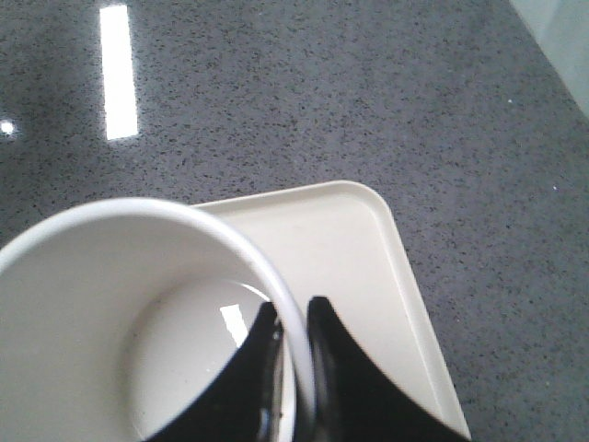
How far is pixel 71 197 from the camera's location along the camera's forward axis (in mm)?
347

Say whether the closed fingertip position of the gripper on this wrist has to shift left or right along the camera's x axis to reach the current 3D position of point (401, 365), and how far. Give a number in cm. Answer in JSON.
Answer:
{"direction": "right", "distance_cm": 6.7}

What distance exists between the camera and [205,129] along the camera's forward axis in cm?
38.0

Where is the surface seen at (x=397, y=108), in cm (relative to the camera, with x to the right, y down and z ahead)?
(9.1, -8.8, 39.3)

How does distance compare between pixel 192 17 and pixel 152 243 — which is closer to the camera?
pixel 152 243

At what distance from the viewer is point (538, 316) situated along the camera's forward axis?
310 mm

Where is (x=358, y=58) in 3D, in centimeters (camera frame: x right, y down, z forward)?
(6.2, -14.0, 42.0)

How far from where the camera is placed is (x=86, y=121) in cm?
38.1

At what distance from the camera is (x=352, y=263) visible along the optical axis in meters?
0.323

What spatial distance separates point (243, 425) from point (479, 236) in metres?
0.310

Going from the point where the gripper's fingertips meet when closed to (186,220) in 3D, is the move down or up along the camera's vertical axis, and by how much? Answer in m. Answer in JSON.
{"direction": "up", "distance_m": 0.029}

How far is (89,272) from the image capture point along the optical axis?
0.134m

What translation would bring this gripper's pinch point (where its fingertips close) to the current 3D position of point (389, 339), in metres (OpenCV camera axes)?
(0.061, 0.053, 0.182)

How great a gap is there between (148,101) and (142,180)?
0.080 meters

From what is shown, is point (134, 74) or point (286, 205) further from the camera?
point (134, 74)

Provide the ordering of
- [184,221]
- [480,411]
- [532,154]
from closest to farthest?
[184,221], [480,411], [532,154]

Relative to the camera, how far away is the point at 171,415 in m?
0.154

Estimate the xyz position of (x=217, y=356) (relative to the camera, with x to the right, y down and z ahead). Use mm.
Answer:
(-26, 51, 157)

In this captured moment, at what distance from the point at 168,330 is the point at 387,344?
0.178 metres

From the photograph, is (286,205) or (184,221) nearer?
(184,221)

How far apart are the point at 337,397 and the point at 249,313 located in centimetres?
9.1

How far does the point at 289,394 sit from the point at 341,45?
1.319 feet

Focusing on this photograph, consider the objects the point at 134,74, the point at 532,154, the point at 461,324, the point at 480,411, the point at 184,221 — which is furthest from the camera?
the point at 134,74

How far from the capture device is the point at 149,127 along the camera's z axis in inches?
14.95

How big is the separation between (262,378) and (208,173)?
29.5cm

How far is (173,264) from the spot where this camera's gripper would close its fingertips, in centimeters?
5.7

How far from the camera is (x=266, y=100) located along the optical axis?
15.57 inches
